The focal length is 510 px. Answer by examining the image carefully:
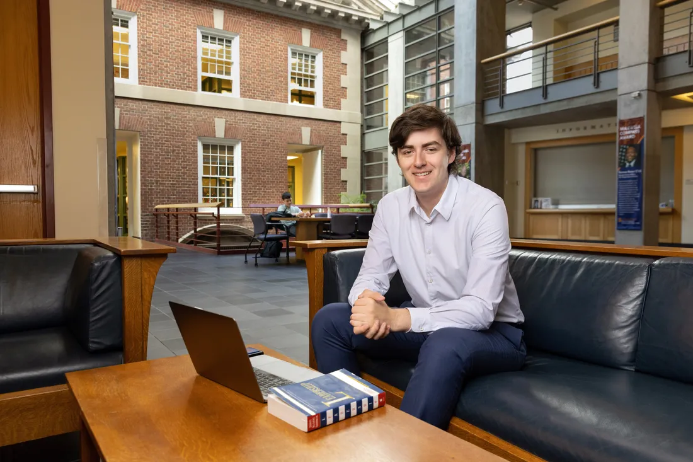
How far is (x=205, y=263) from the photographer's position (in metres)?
7.96

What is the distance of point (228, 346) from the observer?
3.90 ft

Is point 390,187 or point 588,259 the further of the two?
point 390,187

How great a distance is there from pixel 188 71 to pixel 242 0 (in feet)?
7.35

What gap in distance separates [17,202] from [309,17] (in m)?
11.3

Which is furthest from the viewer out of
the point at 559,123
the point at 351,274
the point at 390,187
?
the point at 390,187

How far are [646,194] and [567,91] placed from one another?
2.29 meters

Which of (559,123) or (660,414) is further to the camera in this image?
(559,123)

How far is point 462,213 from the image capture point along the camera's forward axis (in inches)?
69.5

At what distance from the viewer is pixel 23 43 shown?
3371 mm

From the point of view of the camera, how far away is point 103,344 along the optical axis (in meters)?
1.97

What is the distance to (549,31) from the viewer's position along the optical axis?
12.0 metres

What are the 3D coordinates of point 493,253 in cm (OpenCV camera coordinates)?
(48, 7, 166)

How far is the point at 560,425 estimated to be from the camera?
130 cm

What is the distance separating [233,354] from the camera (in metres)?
1.19

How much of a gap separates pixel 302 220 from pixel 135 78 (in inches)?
225

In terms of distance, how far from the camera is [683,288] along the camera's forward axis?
1.57 m

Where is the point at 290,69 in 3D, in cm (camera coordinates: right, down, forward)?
(-146, -421, 1327)

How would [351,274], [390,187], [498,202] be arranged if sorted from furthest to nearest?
[390,187] > [351,274] > [498,202]

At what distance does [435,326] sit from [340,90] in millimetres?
13106

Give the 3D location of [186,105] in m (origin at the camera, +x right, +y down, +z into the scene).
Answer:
(-3.71, -2.90, 11.77)

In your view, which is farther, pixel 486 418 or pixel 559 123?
pixel 559 123

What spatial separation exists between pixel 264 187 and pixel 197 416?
11.8 m
